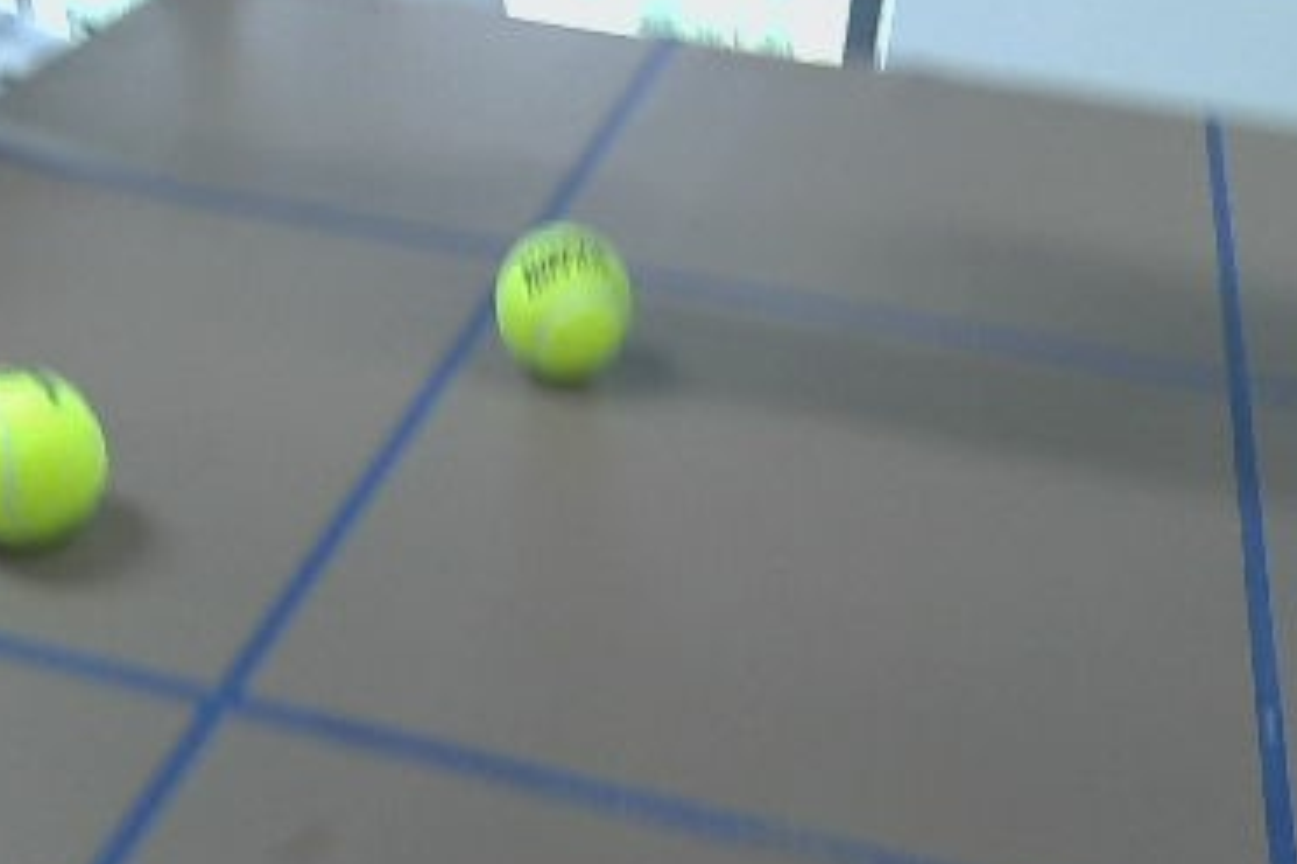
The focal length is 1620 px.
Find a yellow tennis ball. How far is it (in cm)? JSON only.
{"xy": [22, 459], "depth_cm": 62.4}
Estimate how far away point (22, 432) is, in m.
0.623
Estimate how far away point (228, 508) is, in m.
0.667
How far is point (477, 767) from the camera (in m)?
0.561
